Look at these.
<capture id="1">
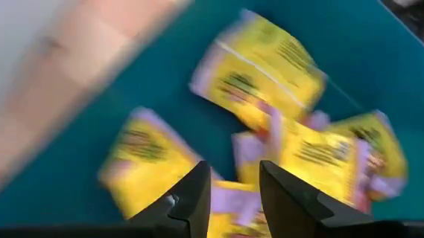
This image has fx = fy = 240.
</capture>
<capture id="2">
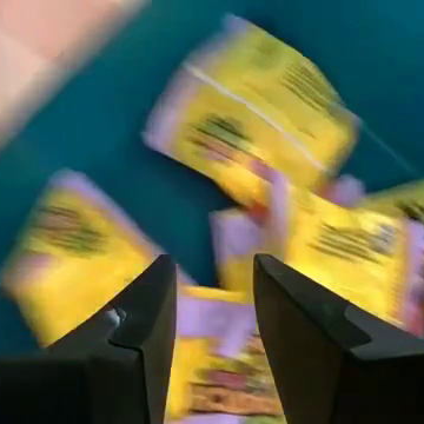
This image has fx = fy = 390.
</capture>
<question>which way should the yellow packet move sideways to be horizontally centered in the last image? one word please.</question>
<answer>left</answer>
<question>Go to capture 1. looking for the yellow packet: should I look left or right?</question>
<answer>right</answer>
